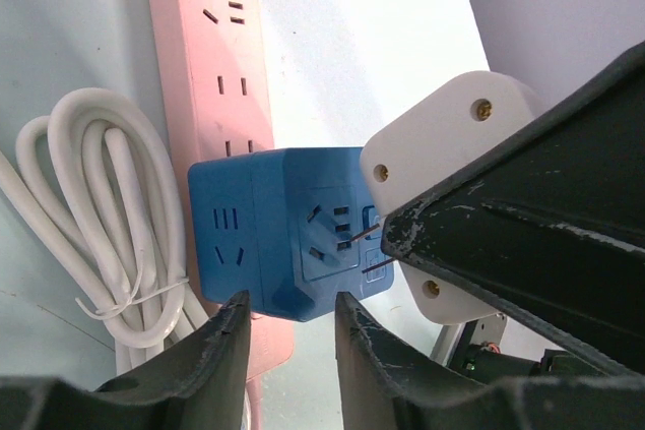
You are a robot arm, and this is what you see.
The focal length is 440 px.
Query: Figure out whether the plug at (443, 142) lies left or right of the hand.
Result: Right
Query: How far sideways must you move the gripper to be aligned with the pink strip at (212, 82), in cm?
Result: 3.4 cm to the left
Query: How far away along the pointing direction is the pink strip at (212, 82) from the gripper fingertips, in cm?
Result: 9.3 cm
